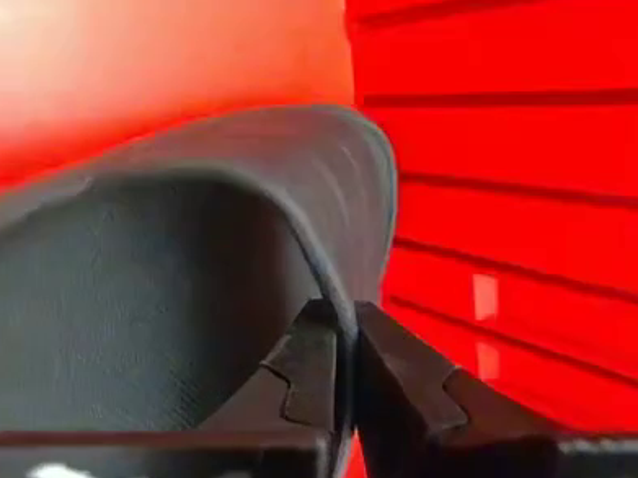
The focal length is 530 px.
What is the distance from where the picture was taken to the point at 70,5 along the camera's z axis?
0.457 ft

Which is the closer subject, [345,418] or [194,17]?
[345,418]

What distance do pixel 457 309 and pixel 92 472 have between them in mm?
206

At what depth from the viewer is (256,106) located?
18.5cm

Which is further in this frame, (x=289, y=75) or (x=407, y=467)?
(x=289, y=75)

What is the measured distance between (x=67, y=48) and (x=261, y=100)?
0.068 m

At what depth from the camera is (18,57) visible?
0.133 meters

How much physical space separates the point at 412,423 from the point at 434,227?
0.161 metres

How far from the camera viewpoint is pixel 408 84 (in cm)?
19.9

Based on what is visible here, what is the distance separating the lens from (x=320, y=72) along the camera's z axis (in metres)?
0.203

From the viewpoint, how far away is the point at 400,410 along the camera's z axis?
0.224 feet

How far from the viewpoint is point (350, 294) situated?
0.338ft

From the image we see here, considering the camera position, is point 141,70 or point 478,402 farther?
point 141,70

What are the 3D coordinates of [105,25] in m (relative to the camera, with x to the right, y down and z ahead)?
(-0.062, -0.062, 0.146)

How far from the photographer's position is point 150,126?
161 mm

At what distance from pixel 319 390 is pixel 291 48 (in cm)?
15.3

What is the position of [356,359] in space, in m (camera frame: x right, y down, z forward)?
(0.006, 0.020, 0.090)

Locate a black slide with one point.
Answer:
(90,276)
